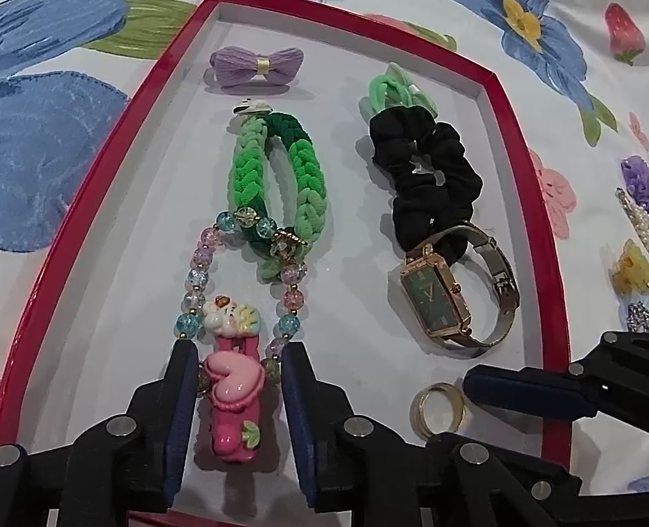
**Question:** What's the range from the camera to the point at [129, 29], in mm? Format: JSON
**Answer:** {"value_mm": 178}

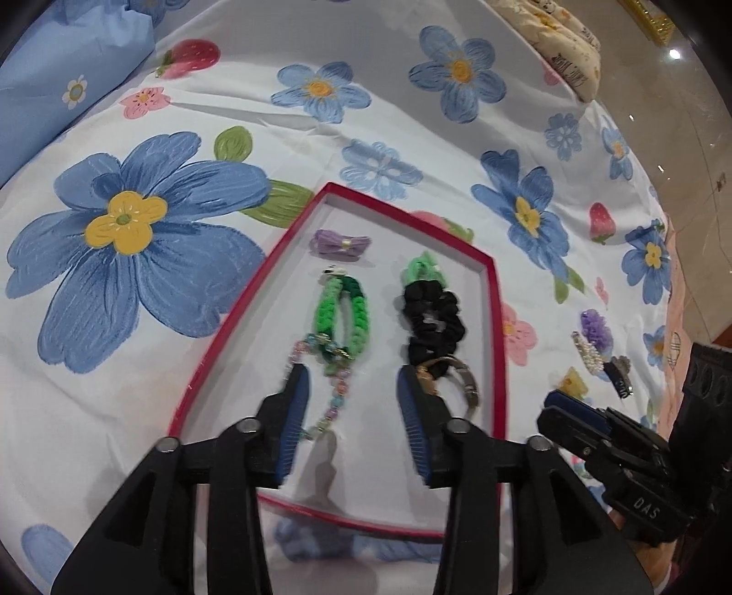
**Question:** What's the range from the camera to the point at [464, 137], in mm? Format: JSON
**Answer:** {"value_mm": 397}

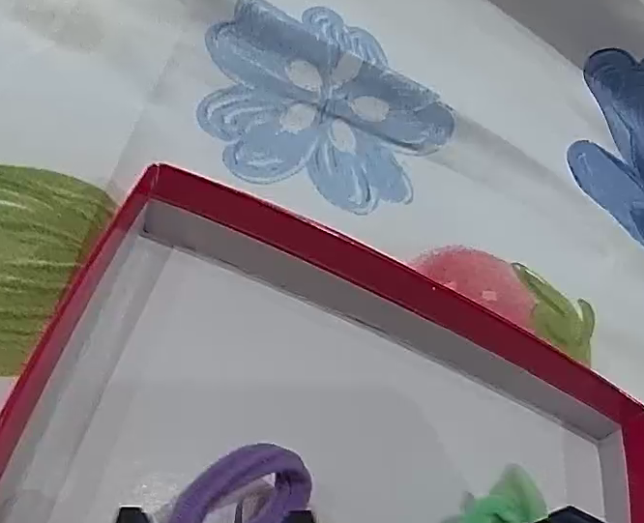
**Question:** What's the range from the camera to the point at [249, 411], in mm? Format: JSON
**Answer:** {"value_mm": 160}

